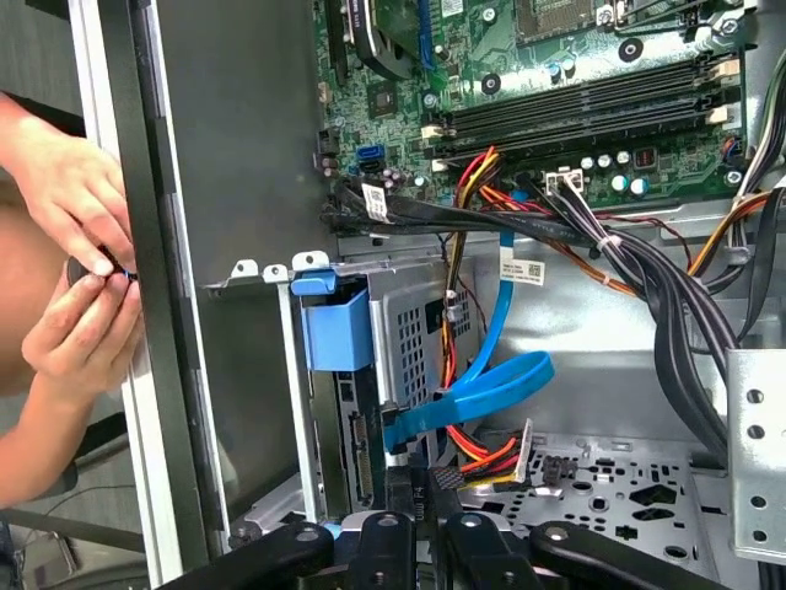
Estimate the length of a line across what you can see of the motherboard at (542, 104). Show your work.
Real span ≈ 24.8 cm
Edge pixels: (321, 104), (743, 104)
Span in pixels = 743 − 321 = 422 px
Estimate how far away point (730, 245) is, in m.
0.23
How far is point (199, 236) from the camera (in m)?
0.22
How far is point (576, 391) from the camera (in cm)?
30.9
